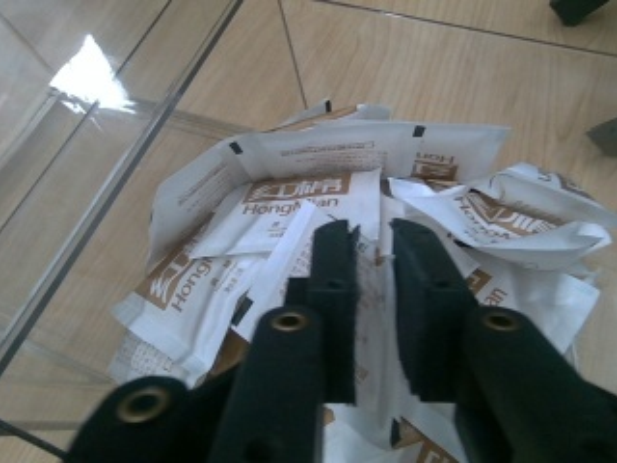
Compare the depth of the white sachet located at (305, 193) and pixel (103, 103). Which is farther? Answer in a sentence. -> That's pixel (103, 103).
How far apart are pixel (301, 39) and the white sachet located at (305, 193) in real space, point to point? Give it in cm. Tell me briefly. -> 15.5 cm
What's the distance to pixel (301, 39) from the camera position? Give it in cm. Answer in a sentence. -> The depth is 27.0 cm.
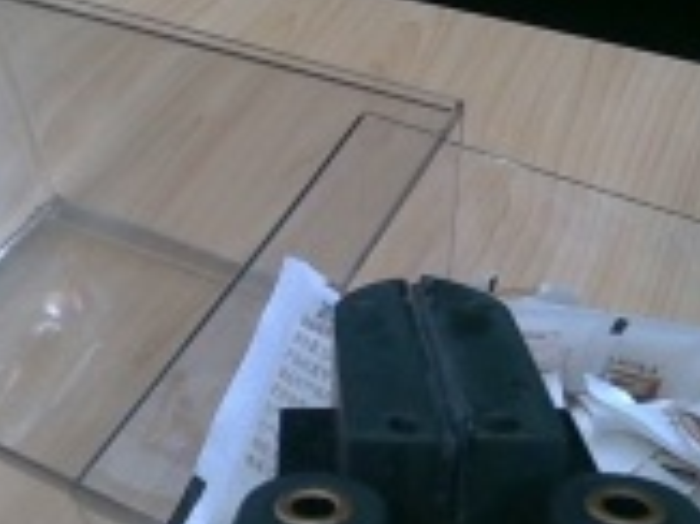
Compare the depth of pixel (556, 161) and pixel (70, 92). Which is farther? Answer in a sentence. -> That's pixel (556, 161).
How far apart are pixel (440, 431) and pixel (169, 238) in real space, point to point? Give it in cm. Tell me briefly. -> 31.9 cm
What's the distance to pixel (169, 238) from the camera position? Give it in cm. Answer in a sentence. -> The depth is 38.8 cm.
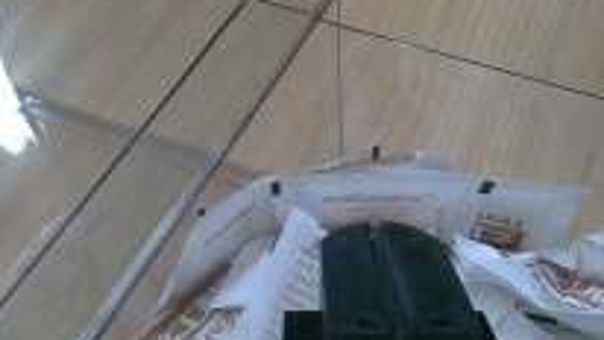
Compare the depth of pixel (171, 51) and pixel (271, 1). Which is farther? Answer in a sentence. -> That's pixel (171, 51).
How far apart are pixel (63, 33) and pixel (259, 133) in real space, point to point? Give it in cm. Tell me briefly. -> 12.1 cm
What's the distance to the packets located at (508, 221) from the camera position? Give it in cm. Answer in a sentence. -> The depth is 20.4 cm.
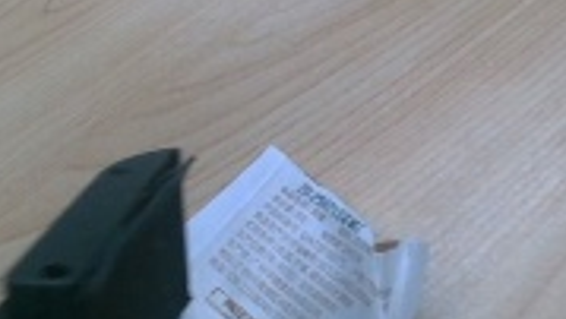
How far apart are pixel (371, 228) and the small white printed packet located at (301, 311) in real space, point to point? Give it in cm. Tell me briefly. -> 2.5 cm
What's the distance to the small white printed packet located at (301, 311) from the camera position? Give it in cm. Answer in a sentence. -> The depth is 14.8 cm.
